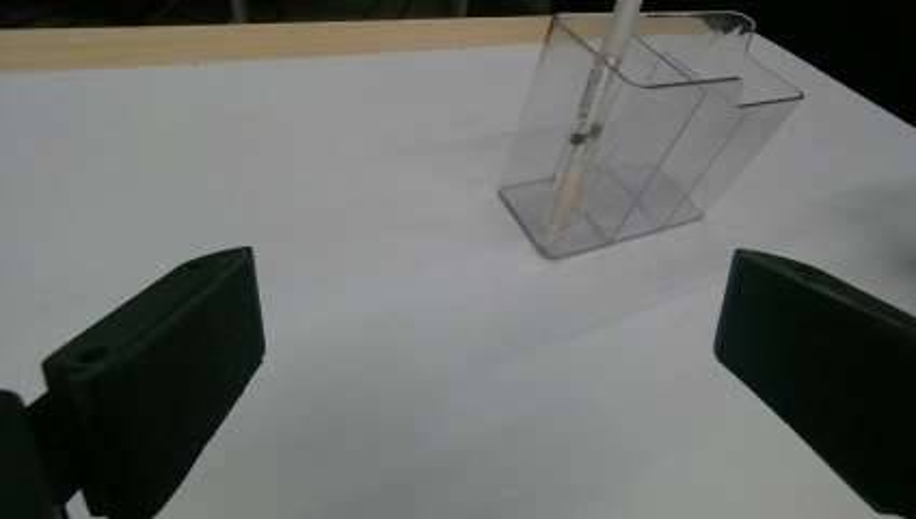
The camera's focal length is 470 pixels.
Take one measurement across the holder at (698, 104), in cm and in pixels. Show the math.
Physical size: about 13.2 cm
Edges: (516, 138), (773, 132)
Size in pixels = sqrt((773 - 516)^2 + (138 - 132)^2) = 257 px
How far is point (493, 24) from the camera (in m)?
0.476
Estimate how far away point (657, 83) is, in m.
0.256
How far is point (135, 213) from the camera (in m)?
0.220
